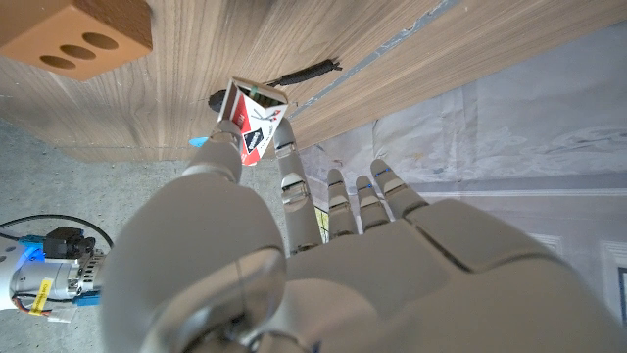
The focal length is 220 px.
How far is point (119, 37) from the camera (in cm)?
16.6
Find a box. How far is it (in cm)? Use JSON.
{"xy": [256, 103], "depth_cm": 12.2}
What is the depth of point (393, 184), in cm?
13.8
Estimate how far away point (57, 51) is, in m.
0.17
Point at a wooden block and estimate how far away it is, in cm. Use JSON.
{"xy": [74, 37], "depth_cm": 16.2}
